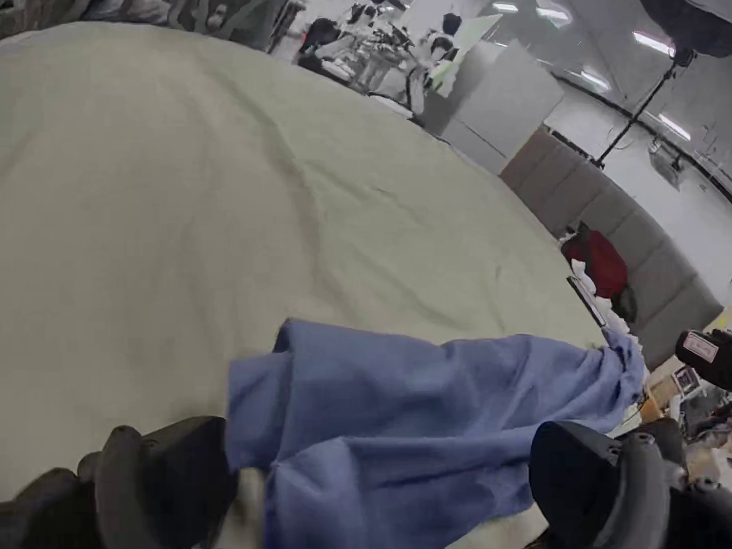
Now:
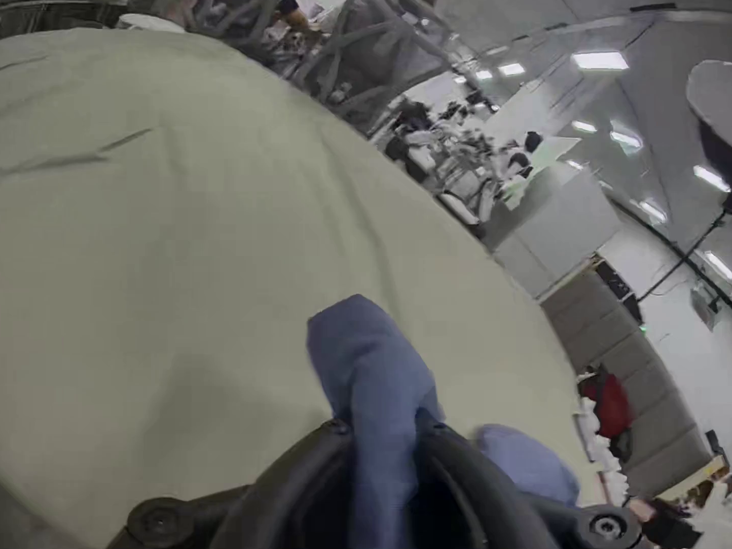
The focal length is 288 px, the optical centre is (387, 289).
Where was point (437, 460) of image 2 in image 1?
on the gripper
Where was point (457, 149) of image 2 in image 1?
[373, 52]
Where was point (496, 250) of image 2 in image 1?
[440, 140]
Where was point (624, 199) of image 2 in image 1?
[562, 71]
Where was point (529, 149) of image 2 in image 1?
[450, 32]
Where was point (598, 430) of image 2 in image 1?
[596, 292]
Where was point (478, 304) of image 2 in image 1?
[424, 172]
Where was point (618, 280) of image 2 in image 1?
[573, 145]
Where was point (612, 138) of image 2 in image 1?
[538, 14]
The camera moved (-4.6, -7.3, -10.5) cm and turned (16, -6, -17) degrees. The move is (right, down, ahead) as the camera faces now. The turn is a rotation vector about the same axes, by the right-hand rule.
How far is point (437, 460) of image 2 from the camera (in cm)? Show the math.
Match in image 1: it moves with the camera, so can't triangulate
Depth by eye ≈ 7.2 cm
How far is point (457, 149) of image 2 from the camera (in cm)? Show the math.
Match in image 1: (373, 52)
Lens distortion: too large to triangulate
Depth by eye ≈ 354.6 cm
